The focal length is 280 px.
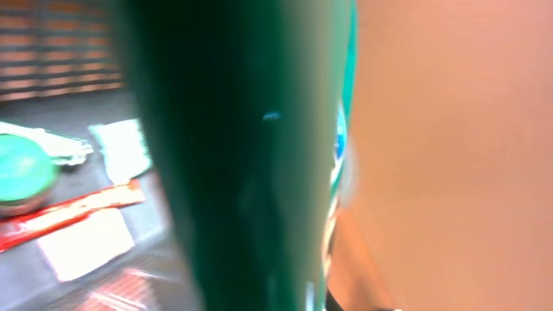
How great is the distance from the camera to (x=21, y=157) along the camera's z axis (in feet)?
0.885

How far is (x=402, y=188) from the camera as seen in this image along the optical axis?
623mm

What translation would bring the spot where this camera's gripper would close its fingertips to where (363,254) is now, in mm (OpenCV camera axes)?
(225, 221, 630)

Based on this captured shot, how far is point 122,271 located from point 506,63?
63.8 centimetres

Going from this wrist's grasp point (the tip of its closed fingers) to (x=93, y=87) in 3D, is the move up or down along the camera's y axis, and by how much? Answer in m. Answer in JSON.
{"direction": "up", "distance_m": 0.126}

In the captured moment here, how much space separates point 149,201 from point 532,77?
605mm

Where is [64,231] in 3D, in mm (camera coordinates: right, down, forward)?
(-249, 88, 325)

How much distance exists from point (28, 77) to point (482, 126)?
2.173 feet

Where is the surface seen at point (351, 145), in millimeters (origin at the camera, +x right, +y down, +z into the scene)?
(177, -25, 671)

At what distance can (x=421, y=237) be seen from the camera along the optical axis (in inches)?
24.76

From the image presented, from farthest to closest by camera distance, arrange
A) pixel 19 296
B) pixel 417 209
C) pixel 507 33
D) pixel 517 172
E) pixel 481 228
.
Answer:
pixel 417 209 → pixel 481 228 → pixel 517 172 → pixel 507 33 → pixel 19 296

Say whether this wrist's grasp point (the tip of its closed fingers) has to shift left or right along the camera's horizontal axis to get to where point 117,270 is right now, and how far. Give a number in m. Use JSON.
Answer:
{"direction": "left", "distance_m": 0.196}

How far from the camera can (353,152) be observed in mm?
673

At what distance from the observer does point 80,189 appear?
34.8cm

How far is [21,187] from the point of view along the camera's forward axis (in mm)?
264

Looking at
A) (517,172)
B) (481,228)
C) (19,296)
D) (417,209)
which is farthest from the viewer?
(417,209)

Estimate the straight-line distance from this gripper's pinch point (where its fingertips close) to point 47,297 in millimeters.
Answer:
338

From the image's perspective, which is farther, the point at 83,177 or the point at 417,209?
the point at 417,209

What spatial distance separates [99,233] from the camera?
1.133ft

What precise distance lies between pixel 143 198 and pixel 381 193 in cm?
51.1

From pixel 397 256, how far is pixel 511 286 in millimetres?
216

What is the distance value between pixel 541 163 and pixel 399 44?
311mm

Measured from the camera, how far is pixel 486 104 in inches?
18.73

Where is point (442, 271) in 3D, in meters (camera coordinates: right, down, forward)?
(0.371, 0.259, 0.622)

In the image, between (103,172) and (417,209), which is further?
(417,209)

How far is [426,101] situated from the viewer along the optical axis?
535 mm
